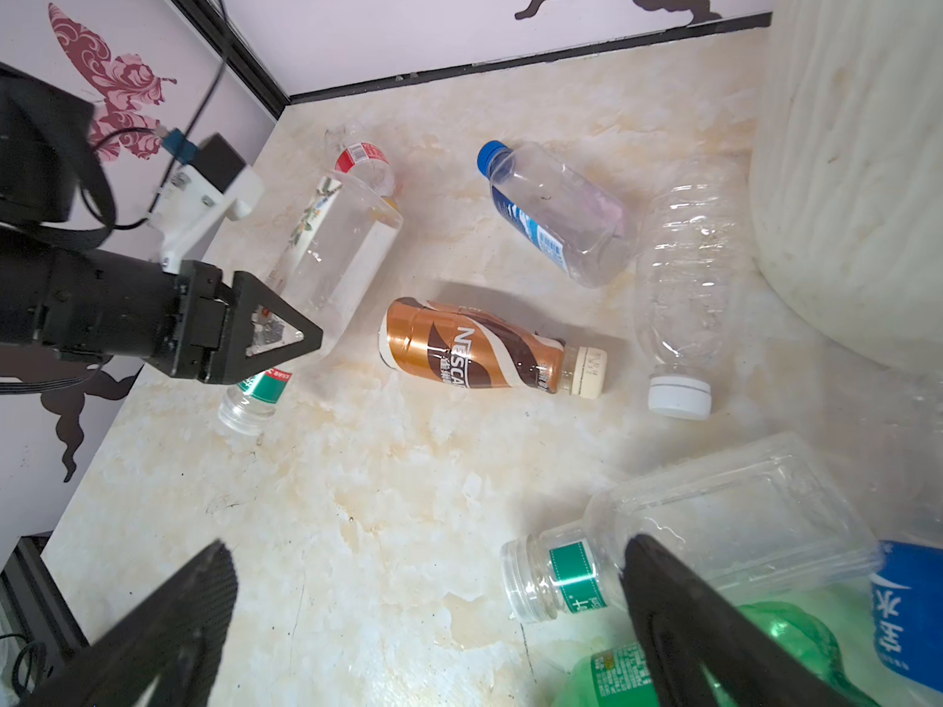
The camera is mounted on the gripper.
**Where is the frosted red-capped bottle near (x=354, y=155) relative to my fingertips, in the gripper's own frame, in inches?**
In the end effector's own frame, reaching the frosted red-capped bottle near (x=354, y=155) takes a move of 3.3 in to the left, 2.2 in up and 15.6 in forward.

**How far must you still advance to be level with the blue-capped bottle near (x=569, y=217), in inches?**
Along where the gripper points, the separation between its tips and the blue-capped bottle near (x=569, y=217) is 9.0 in.

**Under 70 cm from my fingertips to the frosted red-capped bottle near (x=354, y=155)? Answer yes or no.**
Yes

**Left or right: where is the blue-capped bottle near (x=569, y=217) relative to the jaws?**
For alignment with the blue-capped bottle near (x=569, y=217), the direction of travel is right.

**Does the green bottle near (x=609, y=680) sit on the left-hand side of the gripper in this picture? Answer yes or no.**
No

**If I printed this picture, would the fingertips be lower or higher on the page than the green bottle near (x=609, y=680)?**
The fingertips are higher in the picture.

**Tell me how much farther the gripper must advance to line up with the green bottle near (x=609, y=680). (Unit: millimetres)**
The green bottle near (x=609, y=680) lies ahead of the gripper tips, along the gripper axis, by 39 mm.

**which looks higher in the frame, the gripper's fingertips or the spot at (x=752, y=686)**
The gripper's fingertips are higher in the frame.

